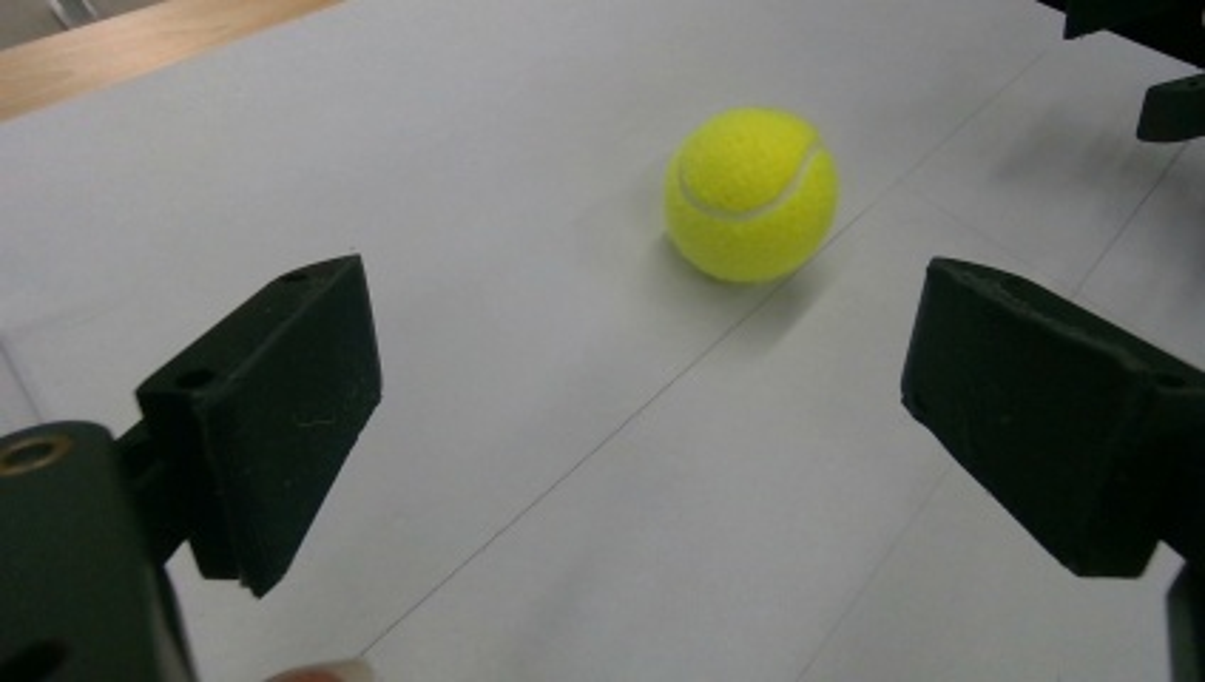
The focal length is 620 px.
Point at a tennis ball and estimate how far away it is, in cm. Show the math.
Position in the image: (751, 174)
Endpoints: (666, 194), (836, 194)
Apparent size = 836 − 666 = 170 px
Physical size ≈ 6.2 cm
Distance from the camera = focal length × physical size ÷ apparent size = 620 × 6.2 ÷ 170 = 22.6 cm
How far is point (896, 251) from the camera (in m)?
0.281
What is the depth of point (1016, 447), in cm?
7.6
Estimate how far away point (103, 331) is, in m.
0.220
